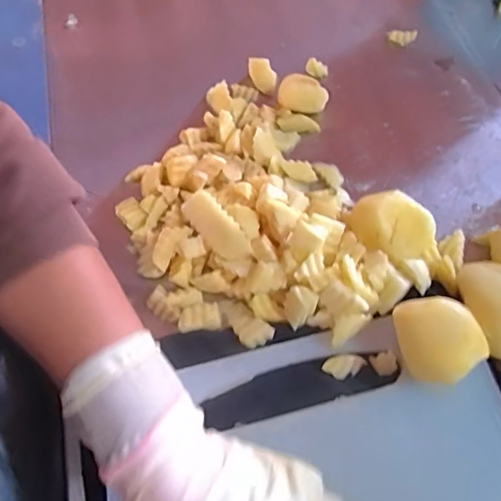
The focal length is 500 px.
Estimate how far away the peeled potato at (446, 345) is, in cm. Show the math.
Edge pixels: (396, 339), (486, 339)
Actual size ≈ 6.3 cm
Size in pixels = 486 - 396 = 90 px
Distance = focal length × actual size / size in pixels = 500 × 6.3 / 90 = 35.0 cm
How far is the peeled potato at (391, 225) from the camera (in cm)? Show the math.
Edge pixels: (347, 223), (435, 223)
Actual size ≈ 7.3 cm
Size in pixels = 435 - 347 = 88 px
Distance = focal length × actual size / size in pixels = 500 × 7.3 / 88 = 41.5 cm
